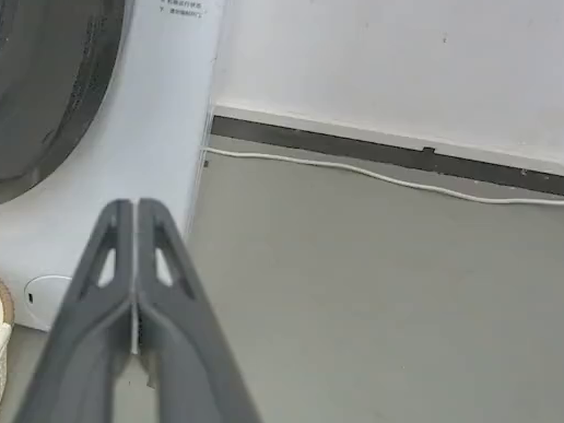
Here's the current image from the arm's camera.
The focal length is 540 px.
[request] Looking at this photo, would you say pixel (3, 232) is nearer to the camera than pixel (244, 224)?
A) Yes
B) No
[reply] A)
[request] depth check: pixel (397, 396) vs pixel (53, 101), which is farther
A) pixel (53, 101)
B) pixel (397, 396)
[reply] B)
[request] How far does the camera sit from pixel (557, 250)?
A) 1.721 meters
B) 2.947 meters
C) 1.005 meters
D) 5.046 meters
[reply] C)
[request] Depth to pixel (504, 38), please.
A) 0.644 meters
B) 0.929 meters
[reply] B)
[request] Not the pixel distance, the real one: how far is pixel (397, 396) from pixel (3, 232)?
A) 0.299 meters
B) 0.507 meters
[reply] B)
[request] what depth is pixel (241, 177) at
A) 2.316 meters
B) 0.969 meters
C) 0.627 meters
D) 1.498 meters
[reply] B)
